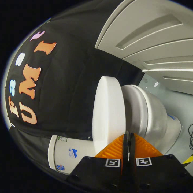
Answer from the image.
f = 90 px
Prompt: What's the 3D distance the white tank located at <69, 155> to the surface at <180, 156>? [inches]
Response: About 23.2 inches

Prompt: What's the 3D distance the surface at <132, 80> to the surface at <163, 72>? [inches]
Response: About 32.0 inches

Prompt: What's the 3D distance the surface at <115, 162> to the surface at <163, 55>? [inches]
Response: About 9.7 inches

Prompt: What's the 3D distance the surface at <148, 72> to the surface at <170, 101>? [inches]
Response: About 10.7 inches

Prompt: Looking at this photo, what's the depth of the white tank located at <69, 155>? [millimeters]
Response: About 371 millimeters

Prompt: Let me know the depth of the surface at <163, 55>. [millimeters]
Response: About 143 millimeters

